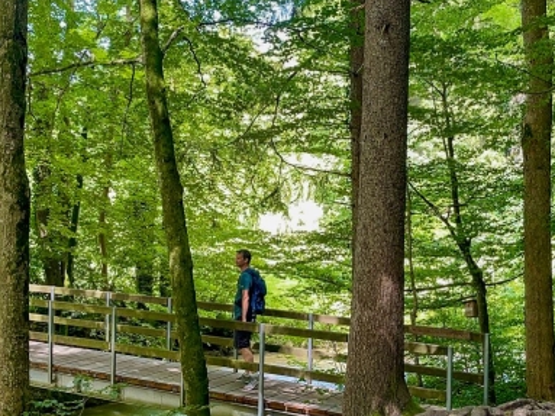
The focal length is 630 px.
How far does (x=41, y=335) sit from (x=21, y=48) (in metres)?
5.88

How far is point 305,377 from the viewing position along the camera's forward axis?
7.19 meters

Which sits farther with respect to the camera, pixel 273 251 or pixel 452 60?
pixel 273 251

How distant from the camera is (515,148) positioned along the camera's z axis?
436 inches

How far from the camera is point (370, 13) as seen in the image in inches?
222

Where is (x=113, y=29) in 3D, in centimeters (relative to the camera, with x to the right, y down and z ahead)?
(-331, -360, 1248)

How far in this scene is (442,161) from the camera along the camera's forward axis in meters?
10.9

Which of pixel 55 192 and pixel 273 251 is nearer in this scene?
pixel 273 251

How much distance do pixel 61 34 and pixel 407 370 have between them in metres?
9.86

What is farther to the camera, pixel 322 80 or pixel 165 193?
pixel 322 80

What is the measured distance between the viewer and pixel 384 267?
18.1ft

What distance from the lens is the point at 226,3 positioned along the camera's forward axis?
330 inches

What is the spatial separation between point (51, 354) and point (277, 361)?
8.41 meters

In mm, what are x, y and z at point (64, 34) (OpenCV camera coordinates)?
(-4302, -3512, 12495)

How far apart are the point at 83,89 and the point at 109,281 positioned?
22.8 ft

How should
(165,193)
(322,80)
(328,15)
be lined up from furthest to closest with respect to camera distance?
(322,80), (328,15), (165,193)

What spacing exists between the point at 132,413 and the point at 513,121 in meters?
10.8

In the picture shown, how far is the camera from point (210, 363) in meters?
7.92

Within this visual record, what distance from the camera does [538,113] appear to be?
7810 mm

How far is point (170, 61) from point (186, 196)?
197 inches

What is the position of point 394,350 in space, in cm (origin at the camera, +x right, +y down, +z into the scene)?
(102, 124, 552)

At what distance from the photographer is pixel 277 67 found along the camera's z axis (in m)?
9.21

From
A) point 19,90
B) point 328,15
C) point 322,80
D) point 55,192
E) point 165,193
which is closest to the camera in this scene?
point 19,90
